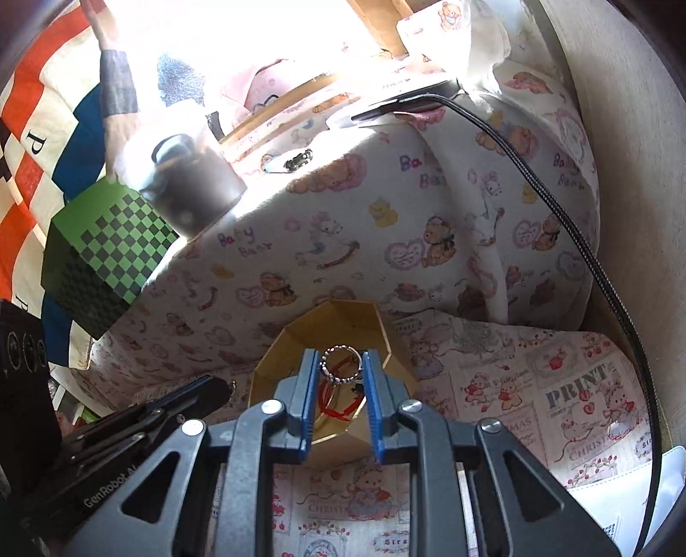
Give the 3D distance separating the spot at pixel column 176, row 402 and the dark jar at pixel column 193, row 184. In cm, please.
About 15.6 centimeters
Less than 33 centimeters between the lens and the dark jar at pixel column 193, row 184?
Yep
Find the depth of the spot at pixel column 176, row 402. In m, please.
About 0.113 meters
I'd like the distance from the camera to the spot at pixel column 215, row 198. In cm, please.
About 18.4 centimeters
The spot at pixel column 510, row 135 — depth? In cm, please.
About 10.9 centimeters
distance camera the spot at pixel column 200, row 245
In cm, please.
About 17.8 centimeters
